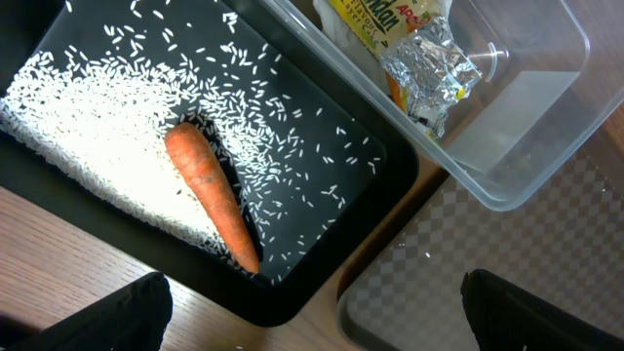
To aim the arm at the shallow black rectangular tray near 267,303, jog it 0.041 m left and 0.155 m down.
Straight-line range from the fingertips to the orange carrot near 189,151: 0.158 m.
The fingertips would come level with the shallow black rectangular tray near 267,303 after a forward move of 0.133 m.
